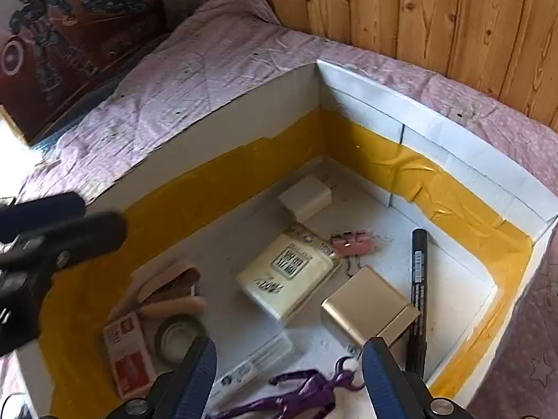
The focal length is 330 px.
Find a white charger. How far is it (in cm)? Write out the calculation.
Position in the image: (307, 196)
Edge pixels: (287, 211), (326, 183)
Size in the image = √((326 - 287)² + (211 - 183)²) = 48 px
Real size ≈ 4.5 cm
Depth = focal length × real size / size in the image = 330 × 4.5 / 48 = 30.9 cm
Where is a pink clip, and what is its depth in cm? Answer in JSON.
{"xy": [350, 241], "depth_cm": 28.0}
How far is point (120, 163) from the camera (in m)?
0.38
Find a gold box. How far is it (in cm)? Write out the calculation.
Position in the image: (368, 305)
Edge pixels: (343, 284), (399, 339)
Size in the image = √((399 - 343)² + (339 - 284)²) = 78 px
Real size ≈ 5.2 cm
Depth = focal length × real size / size in the image = 330 × 5.2 / 78 = 22.0 cm
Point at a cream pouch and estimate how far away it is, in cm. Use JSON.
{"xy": [286, 276], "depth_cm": 24.7}
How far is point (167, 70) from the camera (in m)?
0.49
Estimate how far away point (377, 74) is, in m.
0.41
